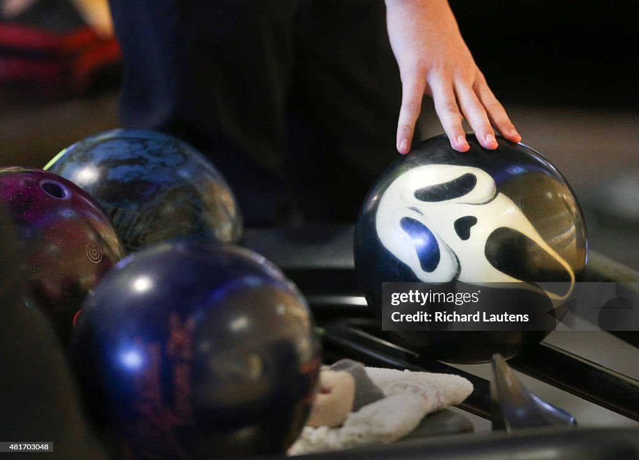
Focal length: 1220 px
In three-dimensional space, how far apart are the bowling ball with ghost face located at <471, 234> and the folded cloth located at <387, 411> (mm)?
It's about 186 millimeters.
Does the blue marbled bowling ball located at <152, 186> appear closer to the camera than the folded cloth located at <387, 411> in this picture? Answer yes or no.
No.
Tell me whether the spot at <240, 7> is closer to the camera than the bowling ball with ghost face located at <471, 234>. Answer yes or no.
No.
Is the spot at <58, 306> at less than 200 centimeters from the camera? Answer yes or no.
Yes.
